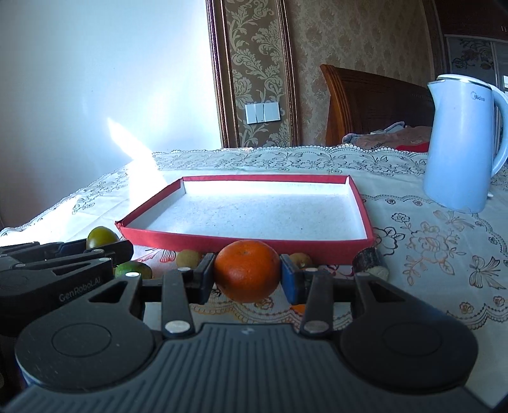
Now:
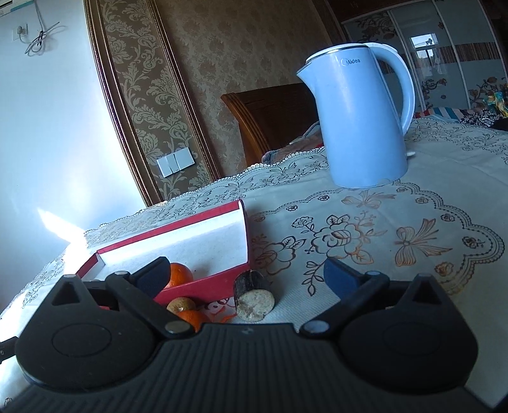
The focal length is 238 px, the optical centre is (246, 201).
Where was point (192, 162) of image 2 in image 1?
[278, 118]
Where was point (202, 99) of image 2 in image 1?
[302, 61]
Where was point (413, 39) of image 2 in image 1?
[504, 77]
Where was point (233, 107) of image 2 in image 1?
[330, 79]
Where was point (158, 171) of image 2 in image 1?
[243, 116]
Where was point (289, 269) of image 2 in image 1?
[393, 256]
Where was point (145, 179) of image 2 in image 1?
[229, 119]
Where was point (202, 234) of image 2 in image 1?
[303, 195]
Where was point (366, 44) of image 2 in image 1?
[490, 86]
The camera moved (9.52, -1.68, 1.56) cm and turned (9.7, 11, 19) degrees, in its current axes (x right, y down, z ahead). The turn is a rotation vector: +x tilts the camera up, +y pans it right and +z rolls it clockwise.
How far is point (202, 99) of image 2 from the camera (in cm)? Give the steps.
Match in image 1: (302, 61)
Lens distortion: too large to triangulate
Depth ≈ 119.0 cm
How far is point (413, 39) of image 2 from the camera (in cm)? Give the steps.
Match in image 1: (504, 77)
Lens distortion: too large to triangulate
Depth ≈ 209.7 cm
